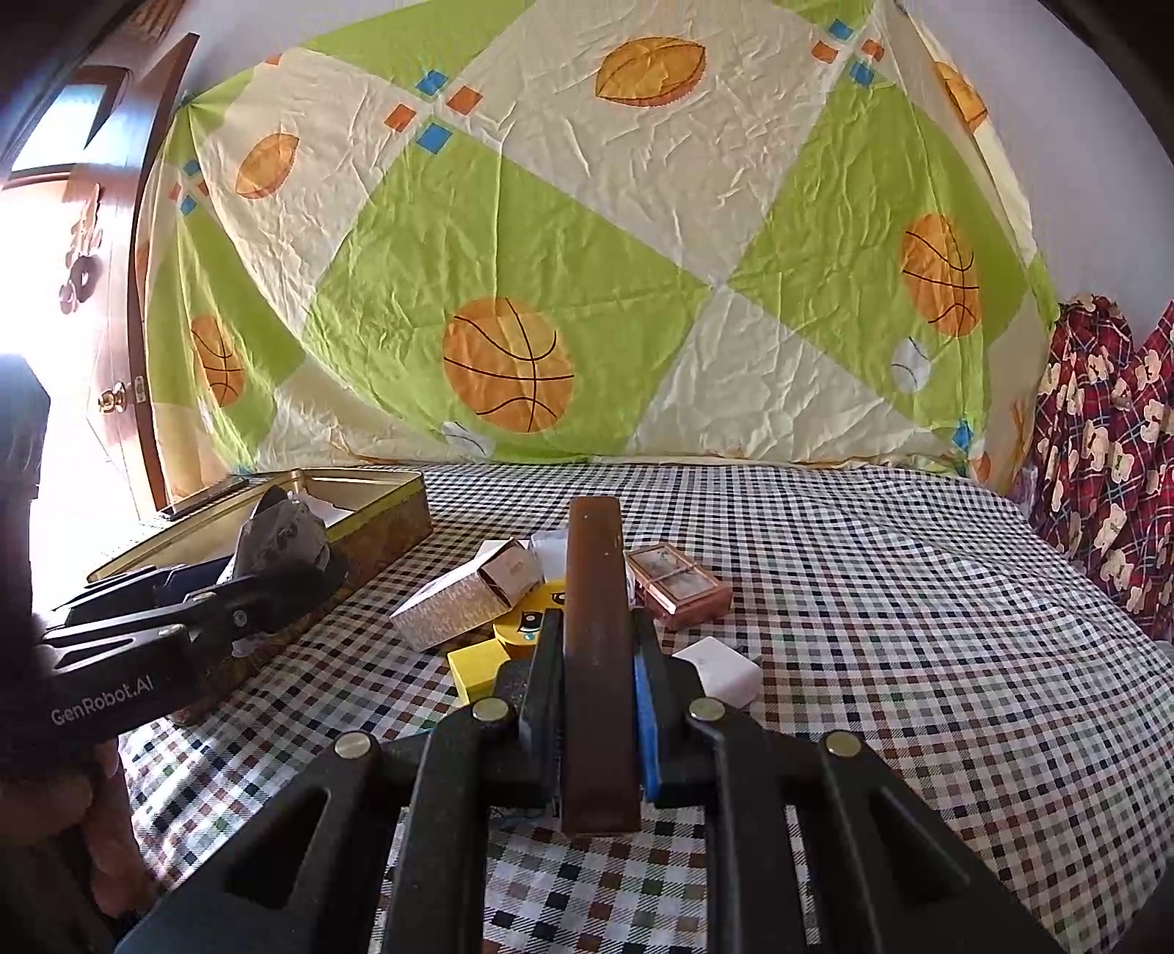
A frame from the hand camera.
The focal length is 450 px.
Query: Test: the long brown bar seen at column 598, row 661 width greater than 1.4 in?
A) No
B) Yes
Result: A
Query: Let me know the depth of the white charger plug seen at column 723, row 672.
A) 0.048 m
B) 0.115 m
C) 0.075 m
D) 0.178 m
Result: D
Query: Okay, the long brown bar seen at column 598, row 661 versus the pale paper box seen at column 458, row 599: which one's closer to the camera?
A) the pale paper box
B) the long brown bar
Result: B
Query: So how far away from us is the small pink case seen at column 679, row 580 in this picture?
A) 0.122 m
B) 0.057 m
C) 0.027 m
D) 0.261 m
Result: D
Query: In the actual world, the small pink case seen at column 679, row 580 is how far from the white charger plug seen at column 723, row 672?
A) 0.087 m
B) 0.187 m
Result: A
